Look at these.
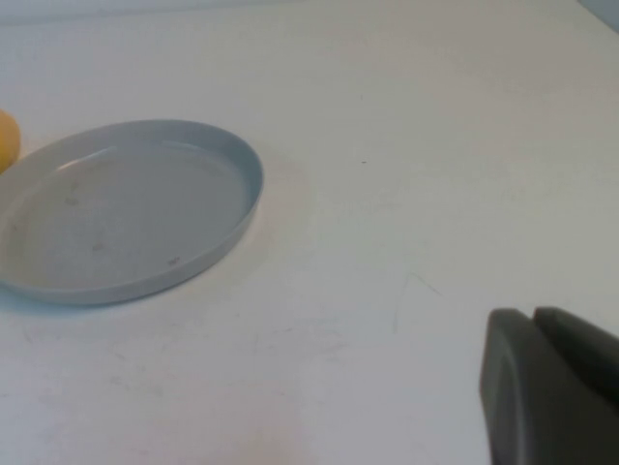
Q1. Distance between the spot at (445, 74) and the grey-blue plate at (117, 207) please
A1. About 32.4 cm.

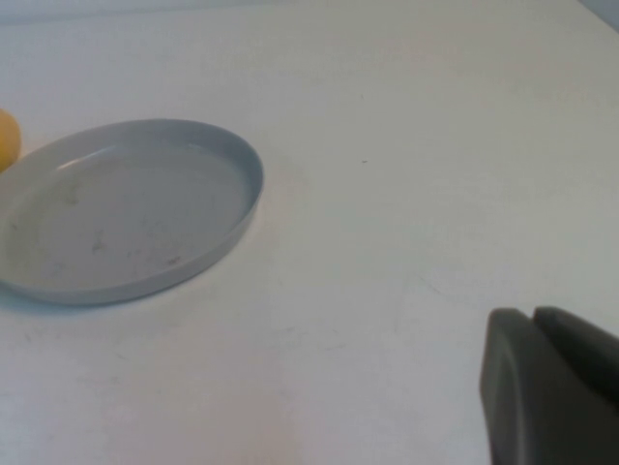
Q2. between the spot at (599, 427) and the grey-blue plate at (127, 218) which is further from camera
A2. The grey-blue plate at (127, 218).

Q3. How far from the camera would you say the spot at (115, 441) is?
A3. About 26.6 cm.

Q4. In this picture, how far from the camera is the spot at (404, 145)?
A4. About 45.2 cm.

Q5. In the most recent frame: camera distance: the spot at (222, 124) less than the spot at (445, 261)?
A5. No.

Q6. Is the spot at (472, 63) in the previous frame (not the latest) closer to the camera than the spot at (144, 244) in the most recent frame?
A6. No.

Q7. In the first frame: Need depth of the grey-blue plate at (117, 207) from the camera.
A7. About 39.8 cm.

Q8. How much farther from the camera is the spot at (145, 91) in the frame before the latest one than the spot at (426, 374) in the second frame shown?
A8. 26.7 cm.

